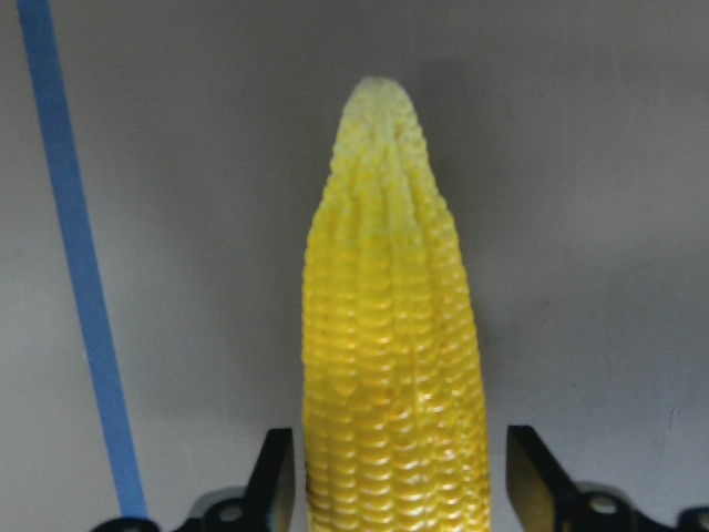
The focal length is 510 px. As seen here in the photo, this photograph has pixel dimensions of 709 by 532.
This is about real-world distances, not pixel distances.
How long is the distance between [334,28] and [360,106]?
3.5cm

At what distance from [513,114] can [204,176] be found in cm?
9.0

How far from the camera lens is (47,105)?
0.494 feet

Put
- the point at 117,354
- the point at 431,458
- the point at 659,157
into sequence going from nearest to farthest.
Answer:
the point at 431,458, the point at 659,157, the point at 117,354

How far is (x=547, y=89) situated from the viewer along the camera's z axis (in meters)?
0.14

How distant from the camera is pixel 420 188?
4.62 inches

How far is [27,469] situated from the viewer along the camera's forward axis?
177 mm

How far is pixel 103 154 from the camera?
152 mm

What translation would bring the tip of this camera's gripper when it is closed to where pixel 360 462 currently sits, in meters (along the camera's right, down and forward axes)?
(-0.012, -0.014, -0.044)

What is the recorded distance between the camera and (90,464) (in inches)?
6.88

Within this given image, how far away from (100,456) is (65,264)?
0.07 m

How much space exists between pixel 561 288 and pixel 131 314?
0.431ft

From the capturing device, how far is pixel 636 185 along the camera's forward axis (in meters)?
0.14

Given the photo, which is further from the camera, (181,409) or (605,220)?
(181,409)

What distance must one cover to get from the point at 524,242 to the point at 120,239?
4.77 inches

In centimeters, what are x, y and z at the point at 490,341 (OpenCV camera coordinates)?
(3.9, 2.3, 15.4)

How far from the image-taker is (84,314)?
0.16 meters

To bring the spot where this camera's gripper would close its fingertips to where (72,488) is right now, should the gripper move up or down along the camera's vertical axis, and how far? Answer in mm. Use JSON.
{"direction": "down", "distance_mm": 19}

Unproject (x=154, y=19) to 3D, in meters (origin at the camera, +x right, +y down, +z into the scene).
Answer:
(-0.057, -0.069, 0.143)

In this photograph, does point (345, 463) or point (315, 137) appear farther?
point (315, 137)

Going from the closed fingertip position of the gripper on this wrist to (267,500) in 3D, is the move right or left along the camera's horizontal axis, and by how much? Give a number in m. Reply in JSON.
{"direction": "left", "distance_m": 0.032}

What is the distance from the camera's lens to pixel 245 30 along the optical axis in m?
0.14

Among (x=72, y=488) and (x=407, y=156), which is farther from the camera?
(x=72, y=488)

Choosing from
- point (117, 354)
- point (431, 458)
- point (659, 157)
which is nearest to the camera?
point (431, 458)

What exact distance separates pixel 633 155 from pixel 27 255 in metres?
0.18

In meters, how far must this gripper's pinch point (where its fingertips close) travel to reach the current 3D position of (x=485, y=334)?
0.05

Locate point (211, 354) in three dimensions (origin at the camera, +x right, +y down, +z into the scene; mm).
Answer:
(-47, 28, 162)
